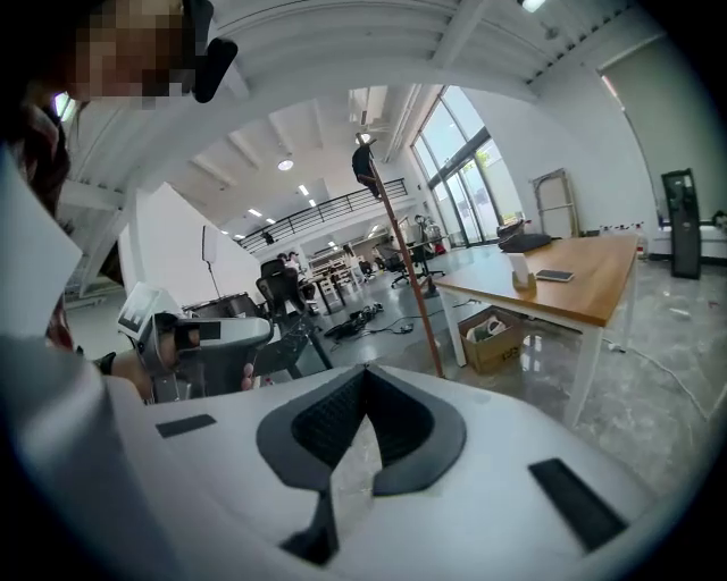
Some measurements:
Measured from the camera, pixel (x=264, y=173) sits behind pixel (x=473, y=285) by 4.4 m.
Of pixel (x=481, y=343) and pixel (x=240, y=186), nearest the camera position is pixel (x=481, y=343).
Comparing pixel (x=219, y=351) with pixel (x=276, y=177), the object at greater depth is pixel (x=276, y=177).
